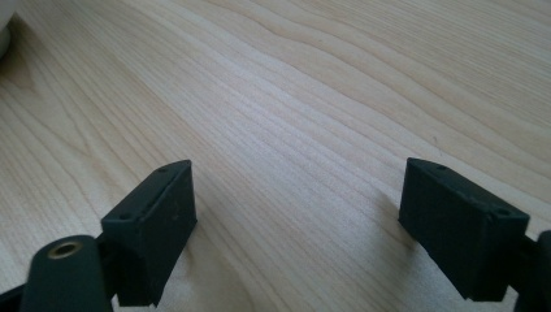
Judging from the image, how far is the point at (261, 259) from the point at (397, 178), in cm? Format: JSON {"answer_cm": 7}
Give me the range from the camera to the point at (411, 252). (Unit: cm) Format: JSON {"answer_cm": 11}
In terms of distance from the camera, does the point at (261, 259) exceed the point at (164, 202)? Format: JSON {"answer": true}
